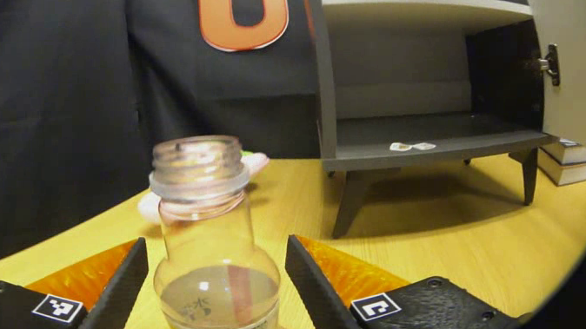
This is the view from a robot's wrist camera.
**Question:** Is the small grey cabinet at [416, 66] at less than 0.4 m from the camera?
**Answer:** No.

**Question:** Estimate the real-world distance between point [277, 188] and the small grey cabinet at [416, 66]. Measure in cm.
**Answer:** 39.7 cm.

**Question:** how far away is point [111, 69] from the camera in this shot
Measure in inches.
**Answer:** 25.0 in.

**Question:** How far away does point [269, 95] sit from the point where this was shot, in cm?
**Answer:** 69.9 cm.

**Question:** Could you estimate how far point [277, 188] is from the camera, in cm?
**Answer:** 56.7 cm.

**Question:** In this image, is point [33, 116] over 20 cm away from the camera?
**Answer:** Yes.

